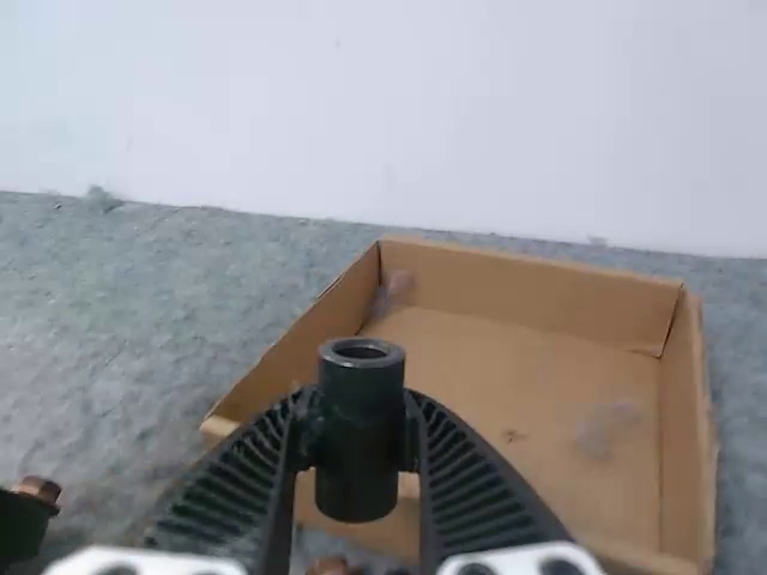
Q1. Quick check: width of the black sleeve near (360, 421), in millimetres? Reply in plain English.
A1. Somewhere near 19 millimetres.

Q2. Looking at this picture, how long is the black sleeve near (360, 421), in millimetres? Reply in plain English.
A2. Around 39 millimetres, longest side.

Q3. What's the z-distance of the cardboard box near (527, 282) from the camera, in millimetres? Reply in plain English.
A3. Roughly 282 millimetres from the viewpoint.

